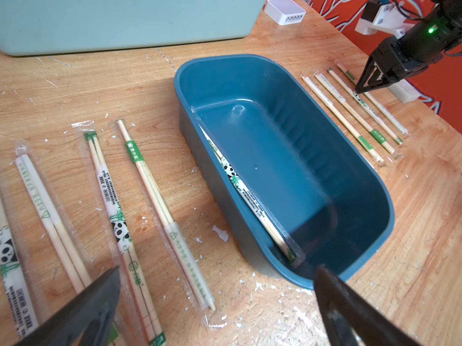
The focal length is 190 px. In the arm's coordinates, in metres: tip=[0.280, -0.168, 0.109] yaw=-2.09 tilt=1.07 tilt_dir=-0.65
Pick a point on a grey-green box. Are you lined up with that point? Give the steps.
Grey-green box: pixel (33, 27)
Where the gripper would land if lowered straight down: (190, 288)
Gap right in the picture ≈ -0.201 m
Gap up in the picture ≈ 0.235 m
Picture right, in the arm's axes = (cos(yaw), sin(yaw)) = (cos(-2.09), sin(-2.09)) = (-0.496, -0.868)
Picture up, in the arm's axes = (-sin(yaw), cos(yaw)) = (0.868, -0.496)
Move = gap right × picture right + gap up × picture up = -0.201 × (-0.496, -0.868) + 0.235 × (0.868, -0.496) = (0.304, 0.058) m
Goal = tip + move = (0.280, -0.168) + (0.304, 0.058) = (0.584, -0.110) m
Length of the move = √(0.304² + 0.058²) = 0.309 m
Lined up (within 0.02 m)? 0.309 ≥ 0.02, so no
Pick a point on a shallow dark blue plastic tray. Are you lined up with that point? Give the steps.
Shallow dark blue plastic tray: pixel (284, 146)
Where the gripper would land if lowered straight down: (190, 288)
Gap right in the picture ≈ 0.124 m
Gap up in the picture ≈ 0.166 m
Picture right, in the arm's axes = (cos(yaw), sin(yaw)) = (cos(-2.09), sin(-2.09)) = (-0.496, -0.868)
Picture up, in the arm's axes = (-sin(yaw), cos(yaw)) = (0.868, -0.496)
Move = gap right × picture right + gap up × picture up = 0.124 × (-0.496, -0.868) + 0.166 × (0.868, -0.496) = (0.083, -0.190) m
Goal = tip + move = (0.280, -0.168) + (0.083, -0.190) = (0.363, -0.358) m
Length of the move = √(0.083² + (-0.190)²) = 0.207 m
Lined up (within 0.02 m)? 0.207 ≥ 0.02, so no
